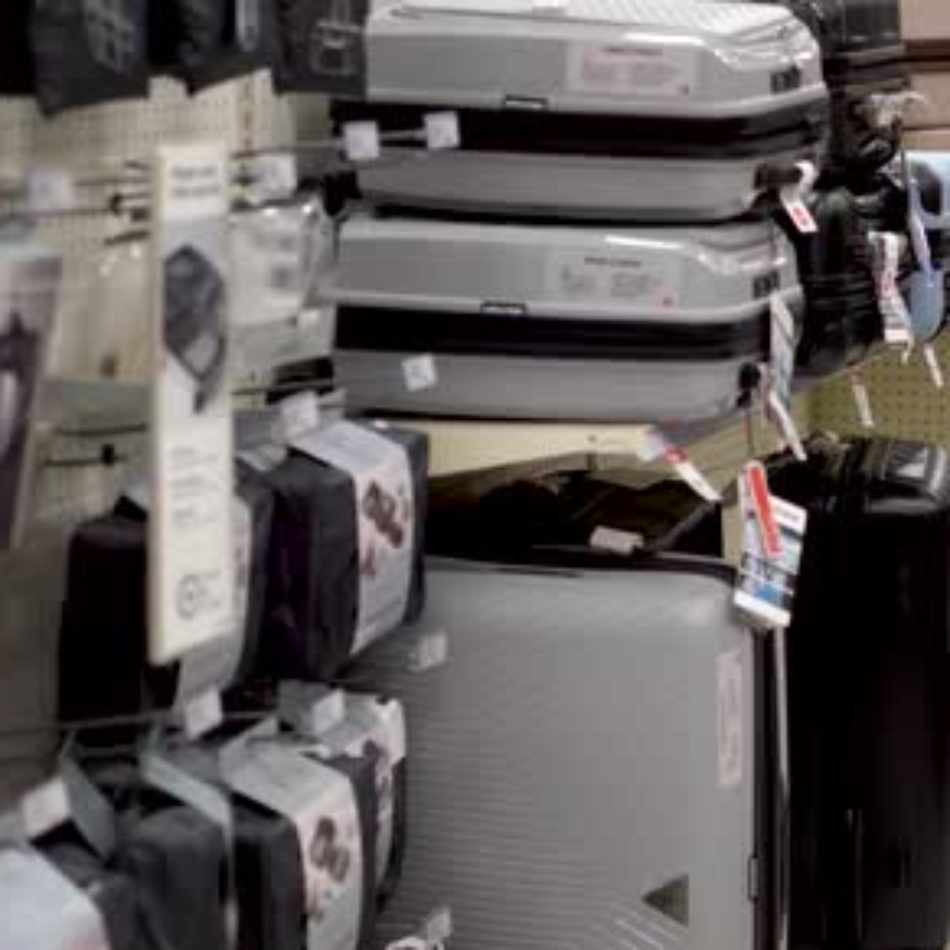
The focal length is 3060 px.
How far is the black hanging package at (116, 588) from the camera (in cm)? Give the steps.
Edge pixels: (126, 492), (126, 744)
Actual span ~ 22.8 cm
Span in pixels = 744 - 492 = 252 px
Depth = focal length * actual span / span in pixels = 3060 * 22.8 / 252 = 276.9 cm
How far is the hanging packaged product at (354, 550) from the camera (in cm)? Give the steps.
Edge pixels: (340, 419), (331, 680)
Actual span ~ 25.3 cm
Span in pixels = sqrt((340 - 331)**2 + (680 - 419)**2) = 261 px
Depth = focal length * actual span / span in pixels = 3060 * 25.3 / 261 = 296.6 cm
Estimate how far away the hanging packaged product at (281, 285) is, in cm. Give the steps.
Edge pixels: (282, 201), (281, 368)
Actual span ~ 16.2 cm
Span in pixels = sqrt((282 - 281)**2 + (368 - 201)**2) = 167 px
Depth = focal length * actual span / span in pixels = 3060 * 16.2 / 167 = 296.8 cm
